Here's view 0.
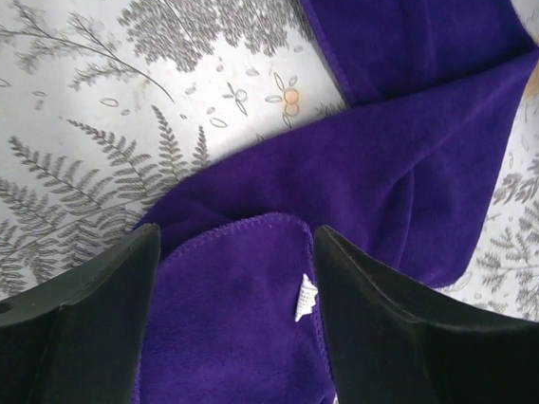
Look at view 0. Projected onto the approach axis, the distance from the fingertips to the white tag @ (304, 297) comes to 2.2 cm.
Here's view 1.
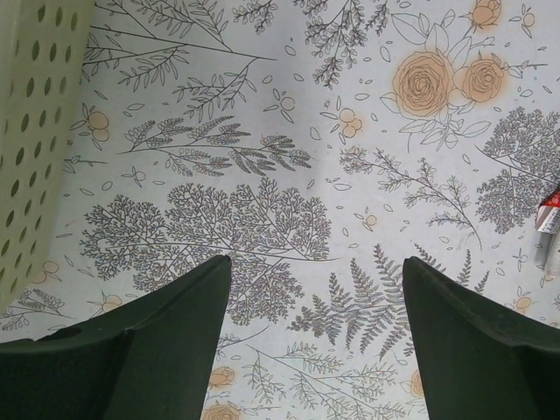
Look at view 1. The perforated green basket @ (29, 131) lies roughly 13.4 cm from the fingertips.
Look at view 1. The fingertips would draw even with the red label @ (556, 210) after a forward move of 10.2 cm.
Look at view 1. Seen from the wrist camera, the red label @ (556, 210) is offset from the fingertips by 17.8 cm right.
